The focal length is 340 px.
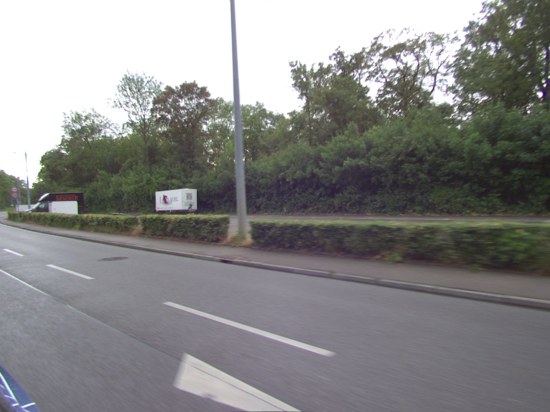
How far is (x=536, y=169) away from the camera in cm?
1906

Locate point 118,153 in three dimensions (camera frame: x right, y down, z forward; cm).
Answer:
(-2810, -918, 6138)

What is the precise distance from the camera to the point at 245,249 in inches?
417

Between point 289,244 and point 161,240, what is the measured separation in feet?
22.3

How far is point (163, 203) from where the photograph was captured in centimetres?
4224

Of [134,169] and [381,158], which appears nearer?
[381,158]

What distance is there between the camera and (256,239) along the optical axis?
1248cm

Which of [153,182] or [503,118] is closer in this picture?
[503,118]

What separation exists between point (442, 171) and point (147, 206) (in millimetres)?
35406

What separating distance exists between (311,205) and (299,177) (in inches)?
105

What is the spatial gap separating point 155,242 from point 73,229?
461 inches

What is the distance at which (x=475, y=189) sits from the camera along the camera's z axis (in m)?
21.4

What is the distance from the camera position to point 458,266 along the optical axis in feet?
22.8

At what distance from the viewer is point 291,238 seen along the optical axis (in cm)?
976

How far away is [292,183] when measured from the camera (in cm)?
2987

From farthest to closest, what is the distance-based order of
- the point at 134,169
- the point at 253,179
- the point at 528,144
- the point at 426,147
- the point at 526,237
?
the point at 134,169 > the point at 253,179 > the point at 426,147 > the point at 528,144 > the point at 526,237

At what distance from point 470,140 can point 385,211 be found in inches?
295

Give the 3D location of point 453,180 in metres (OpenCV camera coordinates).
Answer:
(11.59, -1.64, 22.37)

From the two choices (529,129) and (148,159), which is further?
(148,159)

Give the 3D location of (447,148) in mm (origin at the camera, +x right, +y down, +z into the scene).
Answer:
(11103, -3581, 22202)

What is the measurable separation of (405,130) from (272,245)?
17939 millimetres

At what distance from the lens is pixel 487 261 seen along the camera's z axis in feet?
21.7

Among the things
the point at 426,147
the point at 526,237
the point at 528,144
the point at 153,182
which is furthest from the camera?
the point at 153,182
